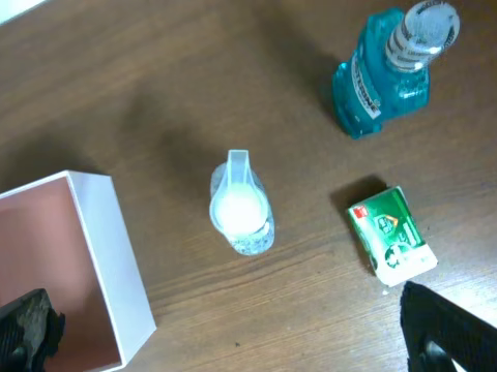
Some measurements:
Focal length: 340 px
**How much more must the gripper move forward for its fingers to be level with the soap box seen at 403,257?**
7.8 in

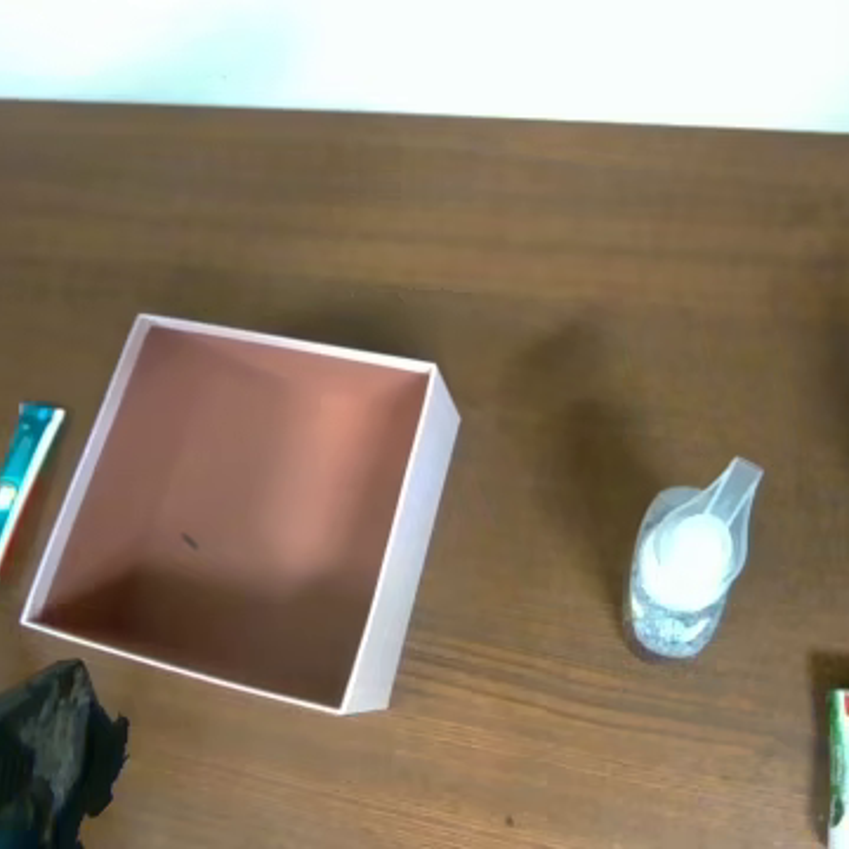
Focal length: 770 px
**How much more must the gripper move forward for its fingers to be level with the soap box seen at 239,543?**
14.0 in

